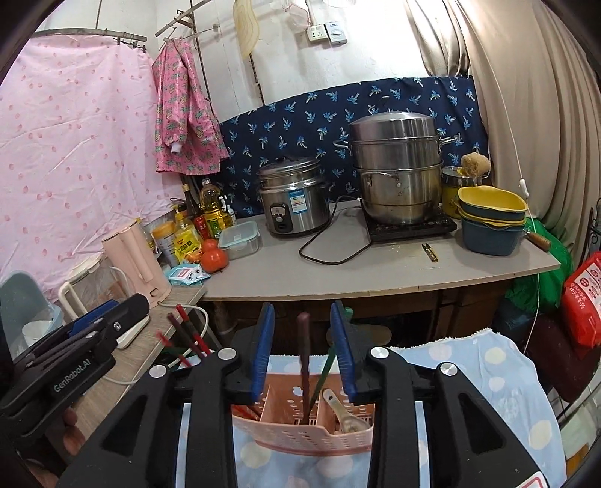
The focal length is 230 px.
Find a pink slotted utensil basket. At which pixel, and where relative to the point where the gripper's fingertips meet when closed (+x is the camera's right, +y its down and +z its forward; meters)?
(300, 431), offset (-0.003, 0.149, 0.059)

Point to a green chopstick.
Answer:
(325, 369)

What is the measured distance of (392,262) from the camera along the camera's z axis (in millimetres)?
582

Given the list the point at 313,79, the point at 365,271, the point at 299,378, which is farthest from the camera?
the point at 313,79

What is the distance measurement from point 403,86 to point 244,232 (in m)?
0.883

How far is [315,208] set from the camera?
80.9cm

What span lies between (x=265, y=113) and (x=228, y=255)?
0.637 meters

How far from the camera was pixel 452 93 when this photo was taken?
0.637m

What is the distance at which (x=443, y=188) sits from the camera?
71.8cm

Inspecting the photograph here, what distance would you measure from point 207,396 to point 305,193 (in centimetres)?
75.1

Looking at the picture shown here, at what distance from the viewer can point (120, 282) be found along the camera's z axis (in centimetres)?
50.5

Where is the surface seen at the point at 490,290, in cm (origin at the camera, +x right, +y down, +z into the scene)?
(61.7, 12.6, 57.2)

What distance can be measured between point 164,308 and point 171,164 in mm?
634

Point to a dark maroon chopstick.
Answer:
[304, 360]

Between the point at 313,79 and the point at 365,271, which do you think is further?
the point at 313,79

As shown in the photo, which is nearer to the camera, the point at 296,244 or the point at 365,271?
the point at 365,271

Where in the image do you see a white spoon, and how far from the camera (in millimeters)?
(340, 411), 237 millimeters

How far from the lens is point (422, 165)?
0.549 m

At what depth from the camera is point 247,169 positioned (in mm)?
1060

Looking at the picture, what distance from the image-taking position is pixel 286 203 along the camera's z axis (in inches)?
30.32

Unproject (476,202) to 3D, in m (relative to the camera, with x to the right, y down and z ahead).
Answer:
(0.534, -0.153, 0.558)
